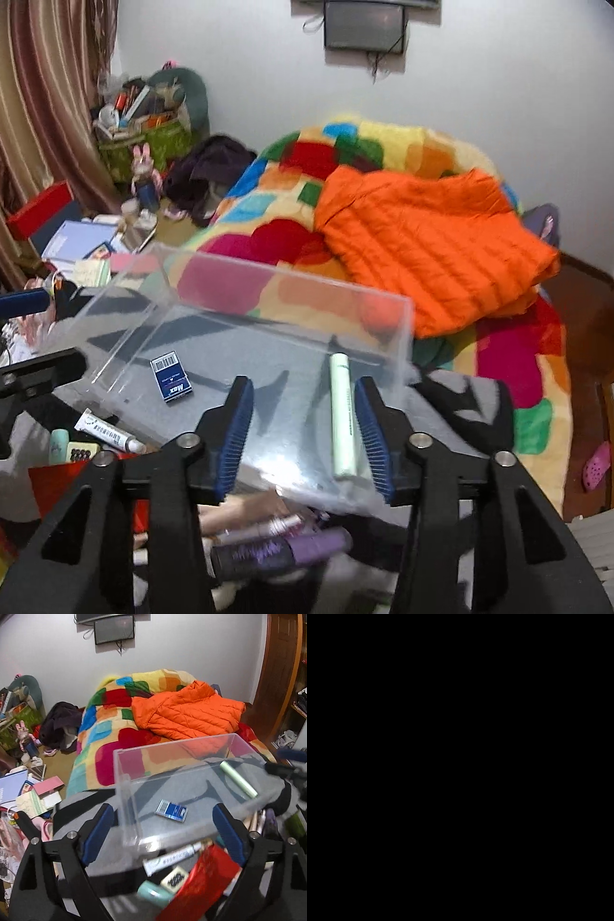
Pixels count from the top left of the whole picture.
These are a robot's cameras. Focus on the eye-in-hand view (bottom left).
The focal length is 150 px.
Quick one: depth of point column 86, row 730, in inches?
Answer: 26.0 inches
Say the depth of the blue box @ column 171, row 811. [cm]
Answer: 22.7 centimeters
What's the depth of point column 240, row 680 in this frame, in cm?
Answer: 161.7 centimeters
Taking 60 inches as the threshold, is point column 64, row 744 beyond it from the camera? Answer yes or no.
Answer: No
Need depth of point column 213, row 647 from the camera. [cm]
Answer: 121.7 centimeters
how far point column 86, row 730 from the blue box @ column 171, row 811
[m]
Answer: 0.625 meters
